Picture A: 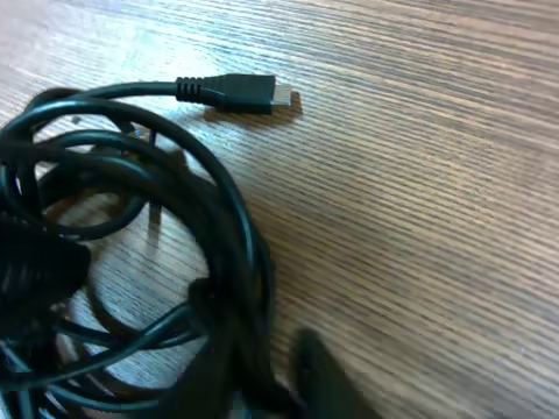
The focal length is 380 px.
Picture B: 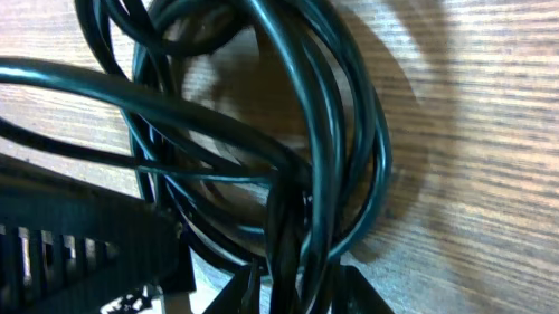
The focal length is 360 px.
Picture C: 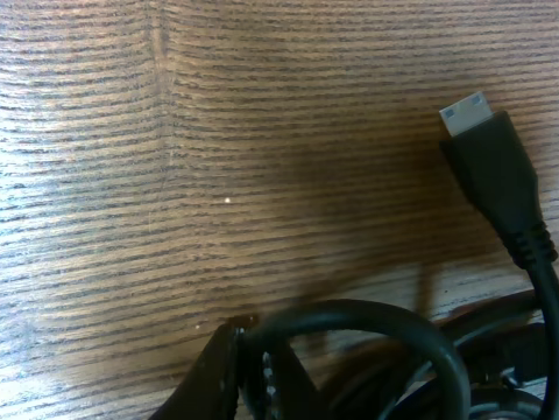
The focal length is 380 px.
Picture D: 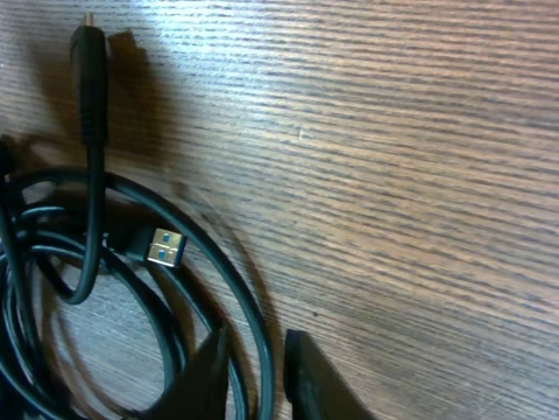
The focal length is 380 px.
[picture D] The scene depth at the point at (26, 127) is 162 mm.
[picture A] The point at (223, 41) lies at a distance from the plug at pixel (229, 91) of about 34 mm.
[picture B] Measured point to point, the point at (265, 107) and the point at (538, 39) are 93 mm apart.
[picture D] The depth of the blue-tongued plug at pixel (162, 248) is 142 mm.
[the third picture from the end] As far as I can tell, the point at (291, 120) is 139 mm from the camera.
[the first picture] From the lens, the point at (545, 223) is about 121 mm away.
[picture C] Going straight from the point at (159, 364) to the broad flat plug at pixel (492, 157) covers 98 mm.
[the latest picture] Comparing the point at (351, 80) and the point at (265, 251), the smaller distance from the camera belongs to the point at (351, 80).
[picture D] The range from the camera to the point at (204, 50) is 126 mm.
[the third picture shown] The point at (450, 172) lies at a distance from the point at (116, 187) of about 89 mm.
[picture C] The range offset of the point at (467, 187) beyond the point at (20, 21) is 28 mm.
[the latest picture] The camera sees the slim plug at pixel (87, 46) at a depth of 122 mm.
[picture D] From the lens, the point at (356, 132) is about 115 mm away.
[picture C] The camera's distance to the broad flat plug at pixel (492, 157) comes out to 97 mm.
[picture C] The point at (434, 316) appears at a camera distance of 117 mm.
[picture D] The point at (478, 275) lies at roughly 112 mm from the camera.
